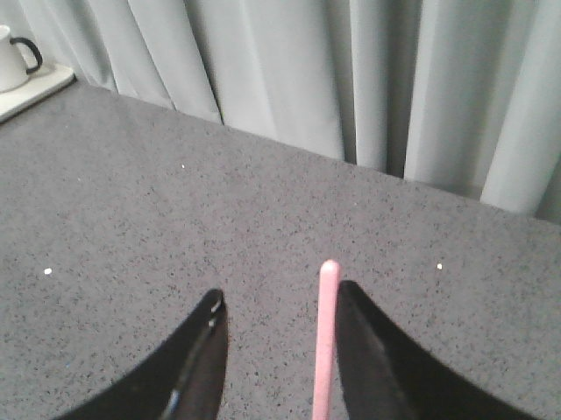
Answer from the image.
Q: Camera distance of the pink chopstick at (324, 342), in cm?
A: It's about 18.4cm away.
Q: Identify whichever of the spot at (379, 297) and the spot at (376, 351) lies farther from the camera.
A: The spot at (379, 297), by depth.
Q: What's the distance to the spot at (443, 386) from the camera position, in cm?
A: About 6.7cm.
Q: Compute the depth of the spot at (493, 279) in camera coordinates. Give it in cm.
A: That's 39.0cm.
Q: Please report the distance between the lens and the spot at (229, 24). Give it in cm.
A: Estimated at 52.3cm.
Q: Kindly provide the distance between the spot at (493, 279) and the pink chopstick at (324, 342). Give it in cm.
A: The distance is about 27.0cm.
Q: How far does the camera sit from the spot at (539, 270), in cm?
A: The depth is 39.2cm.
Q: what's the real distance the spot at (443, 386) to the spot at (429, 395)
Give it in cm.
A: I'd say 0.4cm.
